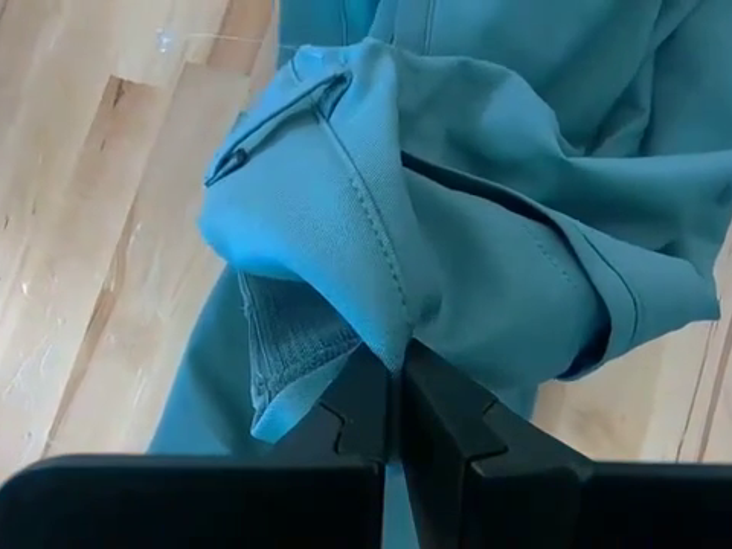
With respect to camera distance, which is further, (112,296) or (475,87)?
(112,296)

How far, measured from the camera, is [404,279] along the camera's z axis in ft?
0.34

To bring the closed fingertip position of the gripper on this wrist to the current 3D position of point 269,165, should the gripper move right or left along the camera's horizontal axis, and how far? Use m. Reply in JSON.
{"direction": "left", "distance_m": 0.027}

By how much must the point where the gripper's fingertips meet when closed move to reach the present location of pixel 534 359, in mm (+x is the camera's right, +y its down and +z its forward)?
(40, 2, 21)

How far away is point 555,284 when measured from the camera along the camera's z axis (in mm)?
133

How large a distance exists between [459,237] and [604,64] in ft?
0.46

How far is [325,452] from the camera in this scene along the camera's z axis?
61 mm

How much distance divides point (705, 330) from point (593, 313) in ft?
0.64

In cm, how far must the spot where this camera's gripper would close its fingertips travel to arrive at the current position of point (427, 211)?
4.2

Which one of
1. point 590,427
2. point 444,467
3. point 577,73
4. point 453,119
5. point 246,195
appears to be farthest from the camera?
point 590,427

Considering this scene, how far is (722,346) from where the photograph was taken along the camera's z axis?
0.28 meters

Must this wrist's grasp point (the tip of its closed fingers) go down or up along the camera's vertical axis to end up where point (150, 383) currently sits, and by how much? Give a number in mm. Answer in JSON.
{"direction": "down", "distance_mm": 43}

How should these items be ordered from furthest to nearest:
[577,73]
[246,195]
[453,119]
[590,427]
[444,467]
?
[590,427] > [577,73] > [453,119] > [246,195] > [444,467]

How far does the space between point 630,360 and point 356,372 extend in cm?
24.5

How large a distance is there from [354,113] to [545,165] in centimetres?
7.5

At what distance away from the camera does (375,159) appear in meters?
0.11

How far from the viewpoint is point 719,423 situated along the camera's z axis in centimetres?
27.6

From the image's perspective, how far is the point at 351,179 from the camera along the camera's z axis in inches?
4.29

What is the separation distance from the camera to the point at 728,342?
0.28 m

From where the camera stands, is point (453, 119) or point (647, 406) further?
point (647, 406)

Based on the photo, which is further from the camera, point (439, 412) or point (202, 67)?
point (202, 67)

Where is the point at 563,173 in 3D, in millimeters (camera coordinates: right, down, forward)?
(65, -33, 166)

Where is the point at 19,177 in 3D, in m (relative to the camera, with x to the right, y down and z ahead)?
(-0.217, -0.061, 0.296)

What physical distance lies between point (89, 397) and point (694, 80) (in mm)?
352

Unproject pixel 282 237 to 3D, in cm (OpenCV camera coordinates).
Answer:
(-1.8, -0.8, 10.8)

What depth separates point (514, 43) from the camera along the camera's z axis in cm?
19.5
